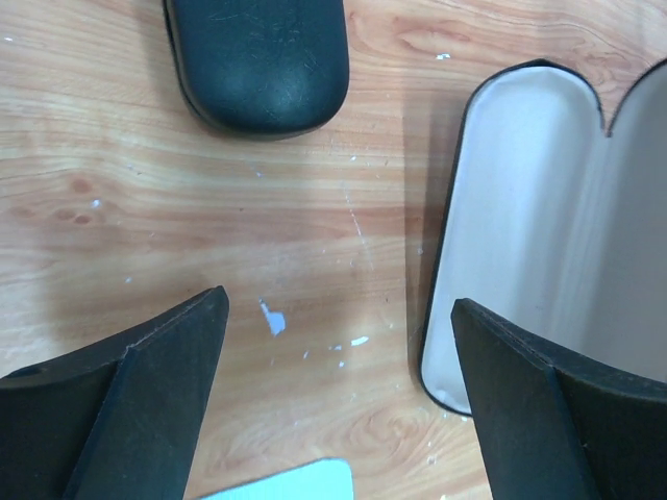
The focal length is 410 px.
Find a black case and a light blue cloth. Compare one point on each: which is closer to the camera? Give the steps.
Black case: at (263, 65), depth ≈ 13.4 cm
Light blue cloth: at (325, 479), depth ≈ 17.6 cm
Depths: 13.4 < 17.6
Closer to the camera: black case
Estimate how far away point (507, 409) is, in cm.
10.0
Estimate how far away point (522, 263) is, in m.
0.20
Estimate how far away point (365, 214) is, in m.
0.19
